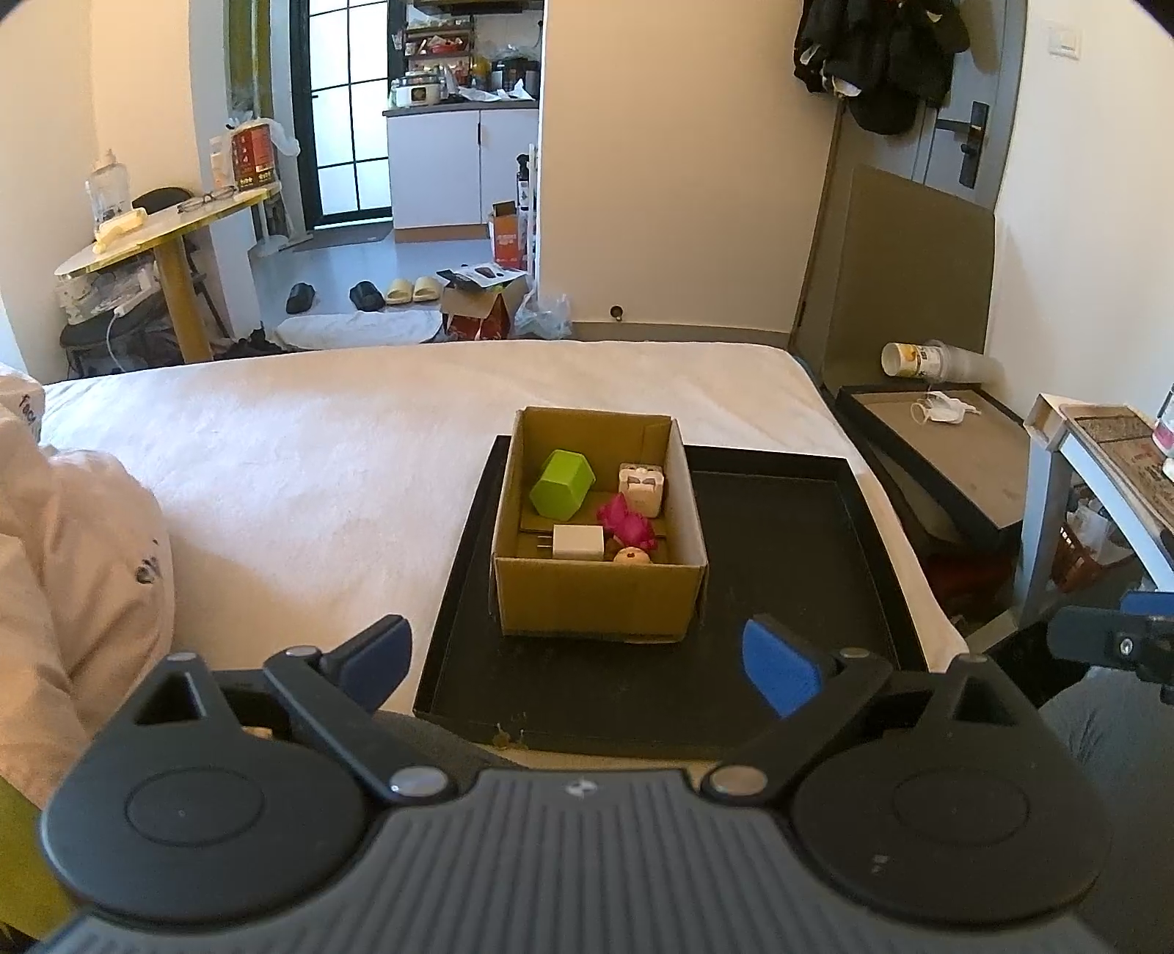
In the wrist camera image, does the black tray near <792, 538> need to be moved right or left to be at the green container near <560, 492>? left
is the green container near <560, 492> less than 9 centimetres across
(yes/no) yes
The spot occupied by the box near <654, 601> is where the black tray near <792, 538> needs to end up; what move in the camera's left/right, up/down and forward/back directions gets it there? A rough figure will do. left: 16 centimetres / down: 3 centimetres / back: 14 centimetres
